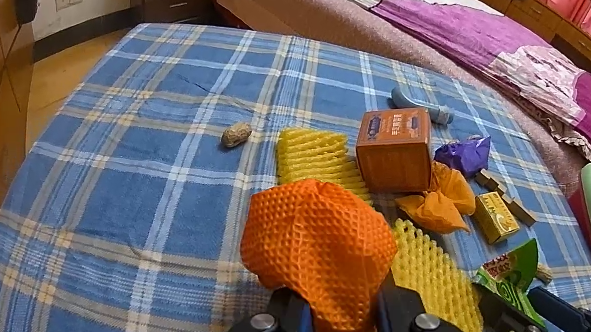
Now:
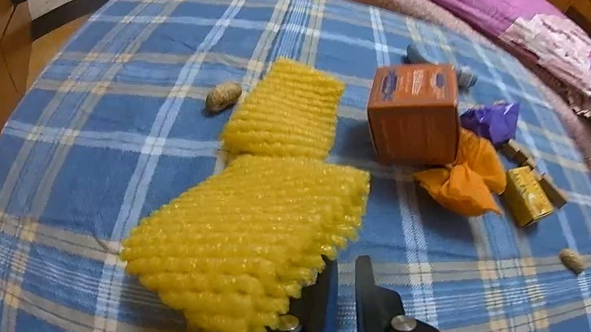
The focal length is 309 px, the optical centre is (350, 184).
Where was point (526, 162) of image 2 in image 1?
[497, 188]
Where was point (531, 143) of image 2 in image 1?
[503, 171]
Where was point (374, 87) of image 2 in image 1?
[361, 129]
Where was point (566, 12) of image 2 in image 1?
[551, 41]
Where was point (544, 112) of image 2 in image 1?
[519, 143]
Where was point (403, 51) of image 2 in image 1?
[389, 94]
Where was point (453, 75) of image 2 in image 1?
[426, 118]
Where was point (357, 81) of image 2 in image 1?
[349, 122]
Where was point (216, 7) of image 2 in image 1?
[223, 51]
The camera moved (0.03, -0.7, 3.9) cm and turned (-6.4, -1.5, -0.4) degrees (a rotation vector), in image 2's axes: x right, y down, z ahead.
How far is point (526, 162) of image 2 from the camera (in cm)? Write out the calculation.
Same point in image 1: (497, 188)
Lens distortion: too large to triangulate
Depth by eye ~ 22.6 cm
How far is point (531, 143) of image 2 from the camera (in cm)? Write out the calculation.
Same point in image 1: (503, 171)
Lens distortion: too large to triangulate
Depth by eye ~ 26.3 cm
